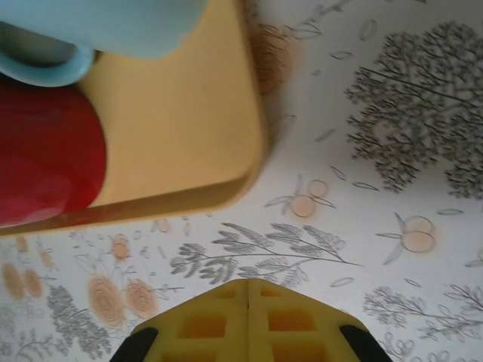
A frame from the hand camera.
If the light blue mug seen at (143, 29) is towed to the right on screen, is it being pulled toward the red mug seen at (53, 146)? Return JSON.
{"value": "no"}
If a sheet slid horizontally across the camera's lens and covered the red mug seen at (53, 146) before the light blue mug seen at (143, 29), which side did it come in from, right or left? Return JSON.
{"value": "left"}
